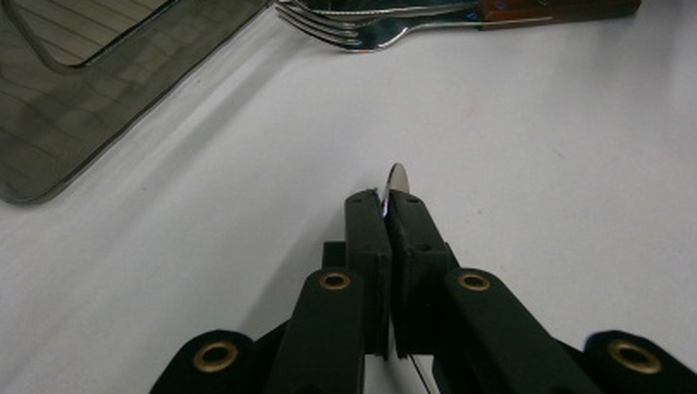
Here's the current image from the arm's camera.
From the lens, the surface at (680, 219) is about 14.5 cm away.
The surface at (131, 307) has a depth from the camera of 11.2 cm.
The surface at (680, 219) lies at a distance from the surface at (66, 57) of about 22.0 cm.
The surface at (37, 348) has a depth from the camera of 10.4 cm.
